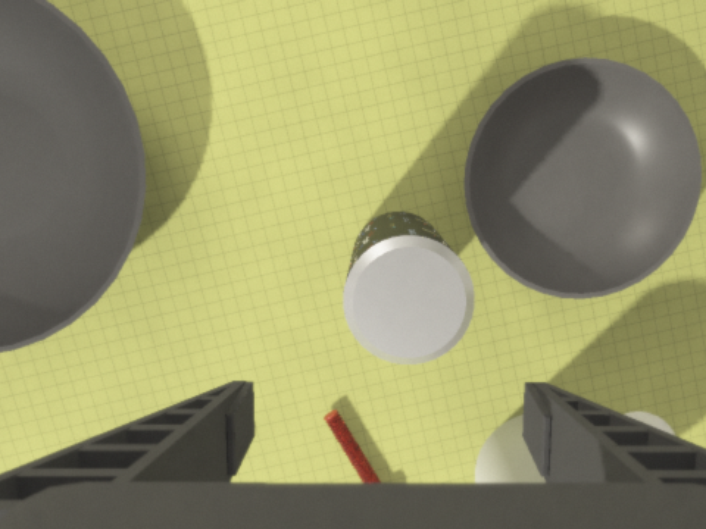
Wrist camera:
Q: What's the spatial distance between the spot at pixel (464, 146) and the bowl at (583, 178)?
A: around 2.8 inches
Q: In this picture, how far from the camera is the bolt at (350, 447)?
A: around 16.5 inches
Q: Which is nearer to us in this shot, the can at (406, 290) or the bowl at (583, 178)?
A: the can
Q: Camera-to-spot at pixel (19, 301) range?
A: around 15.9 inches
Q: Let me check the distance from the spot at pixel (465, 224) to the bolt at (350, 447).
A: around 5.8 inches
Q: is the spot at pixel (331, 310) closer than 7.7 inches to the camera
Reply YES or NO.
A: NO
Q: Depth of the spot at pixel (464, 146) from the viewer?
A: around 15.8 inches
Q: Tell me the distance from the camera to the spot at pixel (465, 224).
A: around 16.1 inches
